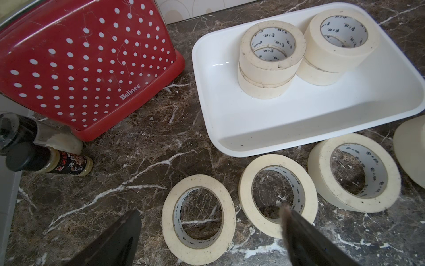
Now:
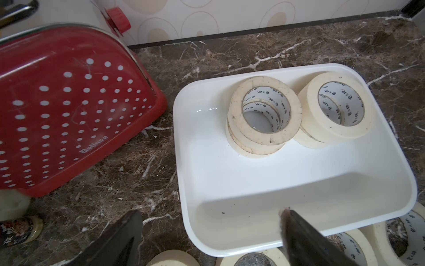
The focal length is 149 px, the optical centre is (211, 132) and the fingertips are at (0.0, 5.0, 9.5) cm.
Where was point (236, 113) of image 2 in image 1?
[245, 51]
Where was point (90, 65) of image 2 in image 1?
[131, 5]
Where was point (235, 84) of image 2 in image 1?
[243, 33]
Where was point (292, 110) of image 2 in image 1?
[297, 41]
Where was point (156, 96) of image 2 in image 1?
[176, 54]
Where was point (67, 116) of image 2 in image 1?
[114, 52]
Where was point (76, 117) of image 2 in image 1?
[120, 55]
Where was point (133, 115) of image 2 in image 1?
[159, 67]
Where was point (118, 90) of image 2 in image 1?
[149, 35]
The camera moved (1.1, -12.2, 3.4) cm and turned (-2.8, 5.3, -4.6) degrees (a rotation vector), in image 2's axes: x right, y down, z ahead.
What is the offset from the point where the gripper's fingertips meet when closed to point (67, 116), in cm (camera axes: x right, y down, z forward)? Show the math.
Match in image 1: (114, 52)
Lens distortion: small, but non-square pixels can throw off triangulation
Depth ≈ 17.9 cm
Right of the camera = (x - centre x) * depth / focal length = (67 - 211) * 17.9 / 149 = -17.3 cm
Down from the camera = (y - centre y) * depth / focal length = (116 - 132) * 17.9 / 149 = -1.9 cm
Offset = (right, down, depth) - fingertips = (-17.3, -1.9, 17.9) - (0.0, 5.0, 9.5) = (-17.3, -6.9, 8.4) cm
Between the fingers? no
